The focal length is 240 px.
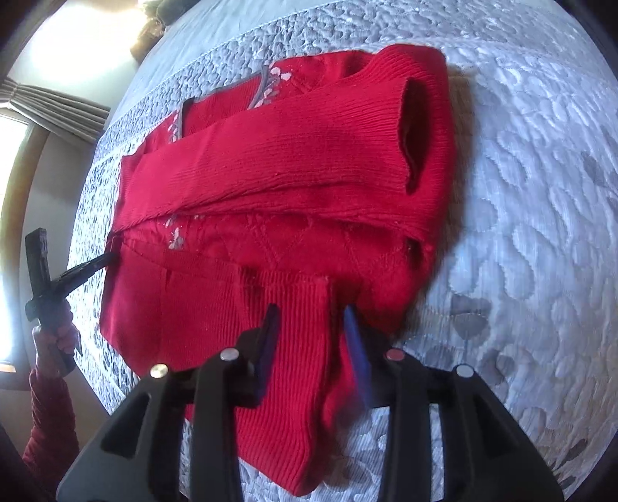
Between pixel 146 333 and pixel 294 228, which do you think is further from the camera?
pixel 146 333

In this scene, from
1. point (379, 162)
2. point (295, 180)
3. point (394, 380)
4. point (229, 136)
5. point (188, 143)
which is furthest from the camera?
point (188, 143)

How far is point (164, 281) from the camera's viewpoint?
21.2 cm

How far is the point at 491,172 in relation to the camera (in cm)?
10.4

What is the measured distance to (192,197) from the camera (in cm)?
20.2

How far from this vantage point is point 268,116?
182 mm

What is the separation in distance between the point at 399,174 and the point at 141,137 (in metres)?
0.480

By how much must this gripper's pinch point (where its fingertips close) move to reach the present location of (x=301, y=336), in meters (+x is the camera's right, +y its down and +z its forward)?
(-0.007, 0.012, 0.007)

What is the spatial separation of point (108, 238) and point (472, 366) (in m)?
0.472

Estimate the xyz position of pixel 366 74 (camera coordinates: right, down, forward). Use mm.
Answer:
(39, -129, 131)

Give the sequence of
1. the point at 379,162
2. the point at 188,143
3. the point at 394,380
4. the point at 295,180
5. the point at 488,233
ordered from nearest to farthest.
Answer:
the point at 394,380 < the point at 488,233 < the point at 379,162 < the point at 295,180 < the point at 188,143

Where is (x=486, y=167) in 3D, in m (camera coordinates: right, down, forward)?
(0.104, -0.052, 0.106)

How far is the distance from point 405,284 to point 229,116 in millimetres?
252

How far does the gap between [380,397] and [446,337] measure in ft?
0.209

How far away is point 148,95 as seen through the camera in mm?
382

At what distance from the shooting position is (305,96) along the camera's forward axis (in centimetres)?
16.4

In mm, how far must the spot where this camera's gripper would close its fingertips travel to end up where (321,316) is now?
7

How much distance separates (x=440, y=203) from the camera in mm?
111

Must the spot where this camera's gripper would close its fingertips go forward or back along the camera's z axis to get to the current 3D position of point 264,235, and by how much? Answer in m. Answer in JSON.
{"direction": "forward", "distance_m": 0.038}

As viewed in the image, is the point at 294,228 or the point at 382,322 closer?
the point at 382,322

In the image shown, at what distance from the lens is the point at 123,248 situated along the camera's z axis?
0.921ft

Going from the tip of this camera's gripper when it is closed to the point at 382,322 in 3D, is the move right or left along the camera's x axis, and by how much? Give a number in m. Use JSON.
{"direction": "right", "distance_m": 0.038}

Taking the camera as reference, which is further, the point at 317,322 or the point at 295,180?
the point at 295,180

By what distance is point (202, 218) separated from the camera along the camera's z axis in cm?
20.4

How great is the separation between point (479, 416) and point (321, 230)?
12.9cm

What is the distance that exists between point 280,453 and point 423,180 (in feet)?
0.634

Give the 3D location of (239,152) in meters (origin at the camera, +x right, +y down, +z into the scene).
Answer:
(-0.063, -0.089, 0.187)
